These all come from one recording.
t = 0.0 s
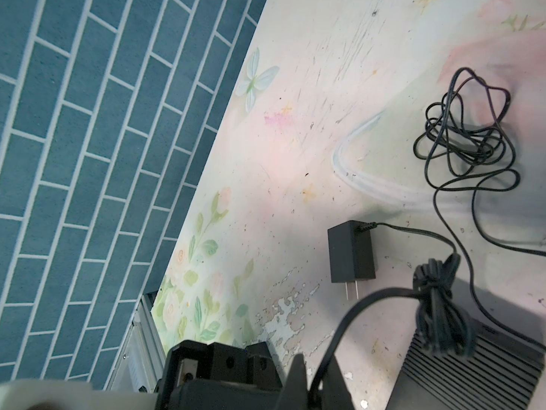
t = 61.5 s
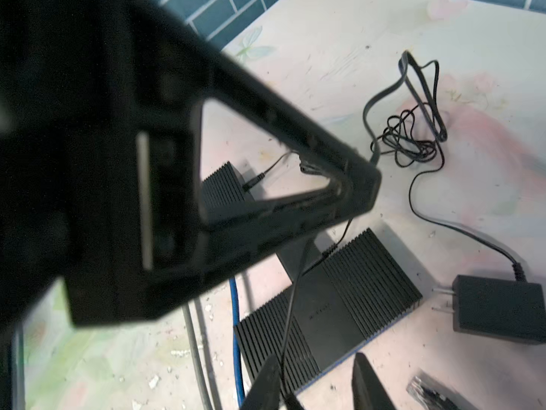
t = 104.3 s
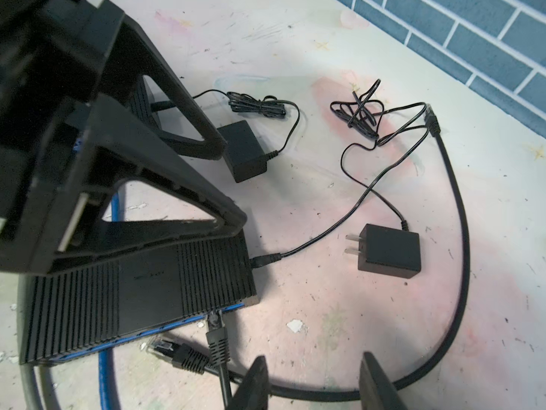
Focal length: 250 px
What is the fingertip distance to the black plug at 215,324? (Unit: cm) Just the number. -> 11.5
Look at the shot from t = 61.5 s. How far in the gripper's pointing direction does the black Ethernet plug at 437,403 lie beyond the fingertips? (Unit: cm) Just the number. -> 3.6
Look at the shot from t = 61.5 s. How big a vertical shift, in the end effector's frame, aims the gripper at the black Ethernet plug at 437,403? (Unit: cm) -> down by 8.6
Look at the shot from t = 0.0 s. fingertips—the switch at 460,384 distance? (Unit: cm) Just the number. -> 12.4
